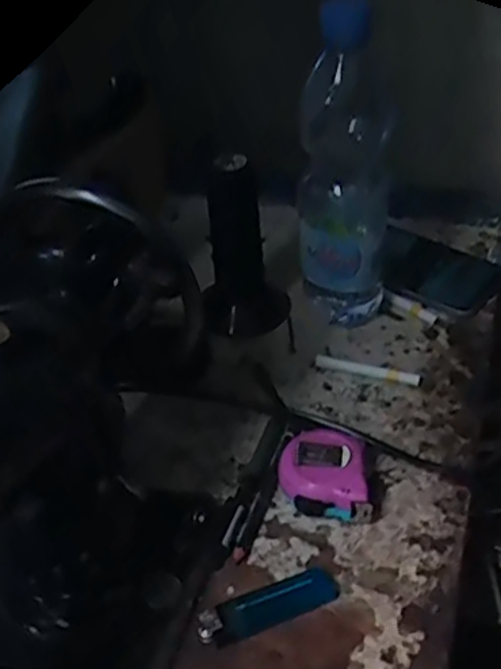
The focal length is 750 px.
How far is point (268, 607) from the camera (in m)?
0.444
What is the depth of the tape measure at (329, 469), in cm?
50.1
